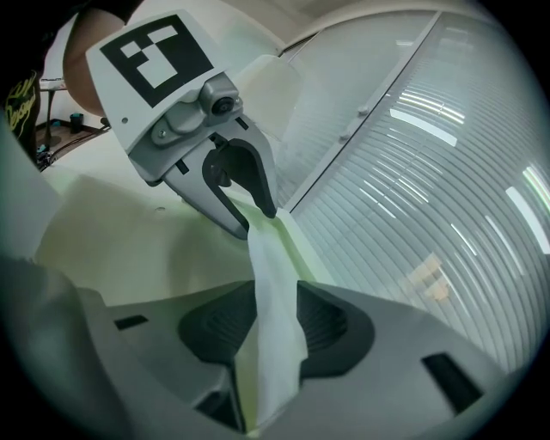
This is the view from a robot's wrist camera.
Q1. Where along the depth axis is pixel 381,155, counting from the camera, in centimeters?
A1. 23 centimeters

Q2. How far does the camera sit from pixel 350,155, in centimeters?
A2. 29 centimeters

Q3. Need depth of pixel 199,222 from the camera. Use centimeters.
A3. 19 centimeters

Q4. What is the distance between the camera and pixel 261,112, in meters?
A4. 0.23 meters

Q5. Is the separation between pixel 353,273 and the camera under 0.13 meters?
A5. no

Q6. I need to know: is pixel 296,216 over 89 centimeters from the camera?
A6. no

